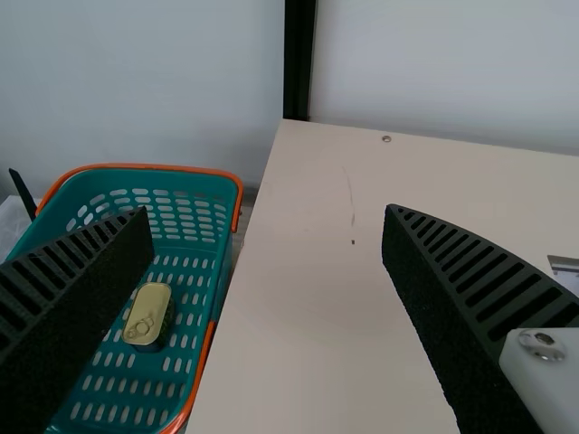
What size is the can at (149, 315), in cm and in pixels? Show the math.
True size: about 10.4 cm
Endpoints: (140, 351), (158, 283)
Size in the image = sqrt((158 - 140)^2 + (351 - 283)^2) = 70 px
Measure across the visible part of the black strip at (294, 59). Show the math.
True size: about 3.8 cm
Endpoints: (284, 59), (311, 60)
Size in the image = sqrt((311 - 284)^2 + (60 - 59)^2) = 27 px
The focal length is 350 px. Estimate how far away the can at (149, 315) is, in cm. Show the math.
Distance from the camera = focal length * true size / size in the image = 350 * 10.4 / 70 = 52.0 cm
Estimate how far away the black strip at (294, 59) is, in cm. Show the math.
Distance from the camera = focal length * true size / size in the image = 350 * 3.8 / 27 = 49.3 cm
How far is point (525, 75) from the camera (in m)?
0.496
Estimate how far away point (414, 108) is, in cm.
55.9
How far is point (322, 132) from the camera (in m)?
0.549
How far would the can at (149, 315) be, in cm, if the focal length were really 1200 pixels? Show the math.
Distance from the camera = focal length * true size / size in the image = 1200 * 10.4 / 70 = 178.3 cm
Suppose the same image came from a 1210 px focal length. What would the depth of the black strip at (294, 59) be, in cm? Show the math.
Distance from the camera = focal length * true size / size in the image = 1210 * 3.8 / 27 = 170.3 cm
